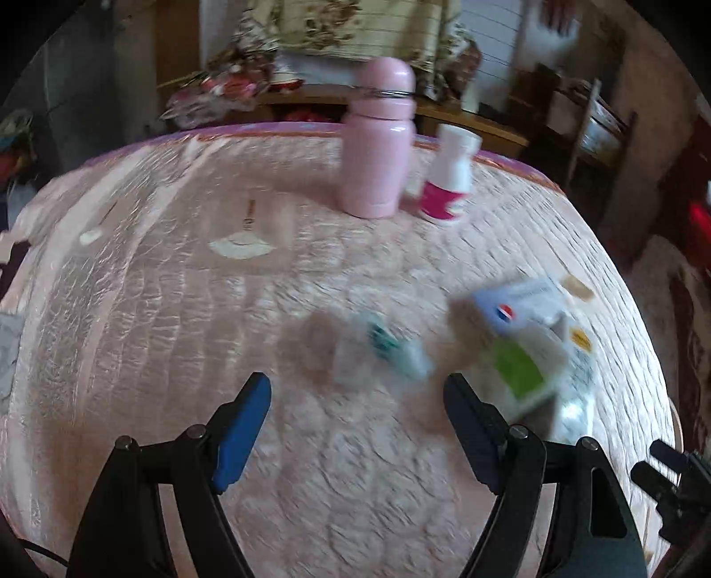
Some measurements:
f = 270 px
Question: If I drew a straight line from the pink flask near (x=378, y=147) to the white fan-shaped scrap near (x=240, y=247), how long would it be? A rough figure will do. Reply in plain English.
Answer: Approximately 16cm.

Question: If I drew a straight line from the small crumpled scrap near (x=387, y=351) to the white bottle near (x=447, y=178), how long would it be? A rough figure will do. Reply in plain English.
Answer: Approximately 19cm.

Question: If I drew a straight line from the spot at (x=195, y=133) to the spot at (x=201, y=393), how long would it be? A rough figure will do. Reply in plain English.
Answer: Approximately 61cm.

